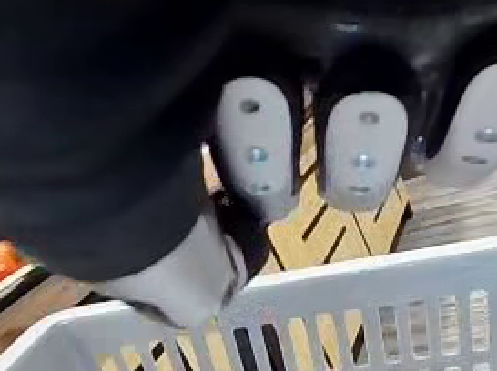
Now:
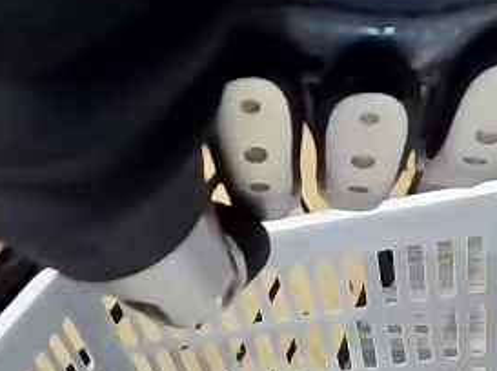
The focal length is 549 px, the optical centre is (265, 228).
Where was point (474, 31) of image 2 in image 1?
on the gripper
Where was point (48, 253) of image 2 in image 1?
on the gripper
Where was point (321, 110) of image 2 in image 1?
on the gripper
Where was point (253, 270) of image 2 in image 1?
on the gripper
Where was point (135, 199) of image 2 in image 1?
on the gripper
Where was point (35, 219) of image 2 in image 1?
on the gripper
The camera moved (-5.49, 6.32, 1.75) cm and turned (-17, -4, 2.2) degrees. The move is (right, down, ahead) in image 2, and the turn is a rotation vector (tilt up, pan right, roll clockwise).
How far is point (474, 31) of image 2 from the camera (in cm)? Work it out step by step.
Match in image 1: it moves with the camera, so can't triangulate
Depth ≈ 7.2 cm
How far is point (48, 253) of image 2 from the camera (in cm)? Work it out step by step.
Match in image 1: it moves with the camera, so can't triangulate
Depth ≈ 7.8 cm
